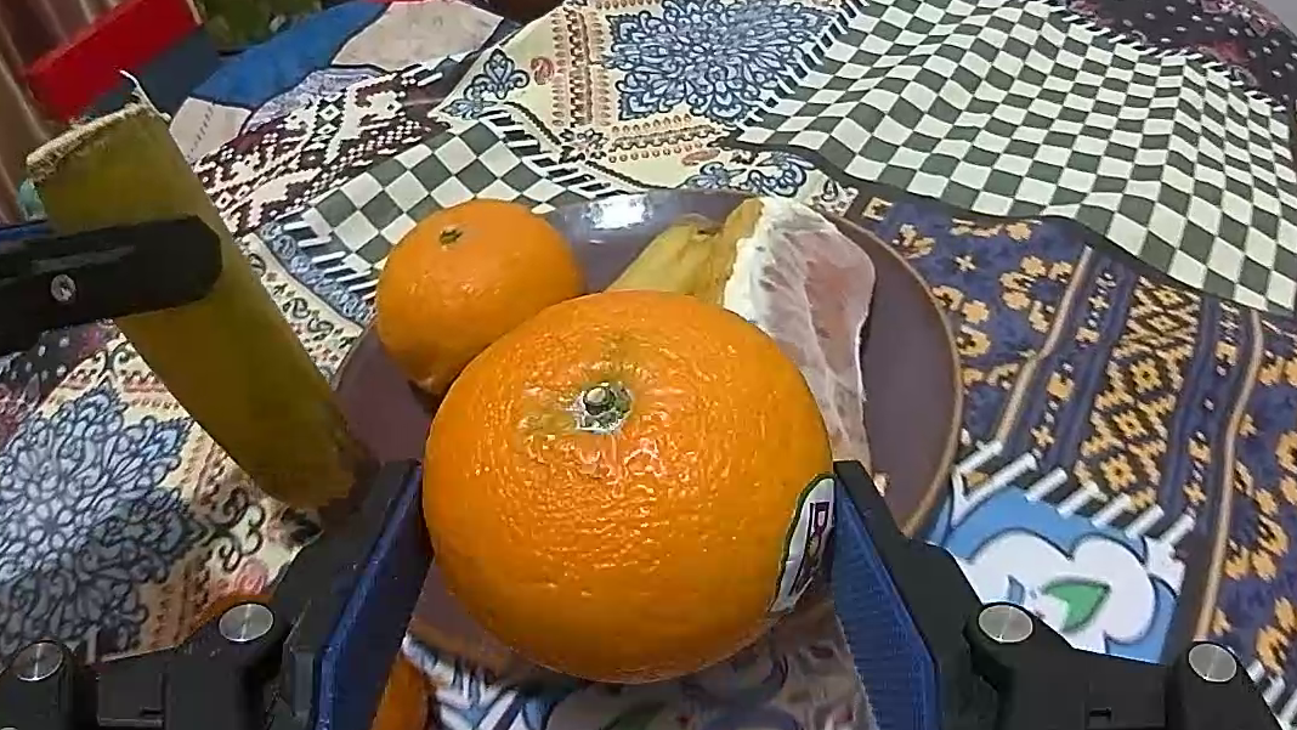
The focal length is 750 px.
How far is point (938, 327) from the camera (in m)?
0.204
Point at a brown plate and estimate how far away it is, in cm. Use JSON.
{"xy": [913, 400], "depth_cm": 18.9}
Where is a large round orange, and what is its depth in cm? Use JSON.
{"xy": [629, 487], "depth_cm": 8.9}
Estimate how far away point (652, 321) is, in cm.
10.6
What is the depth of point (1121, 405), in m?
0.179
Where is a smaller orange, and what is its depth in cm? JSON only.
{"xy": [400, 723], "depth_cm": 14.6}
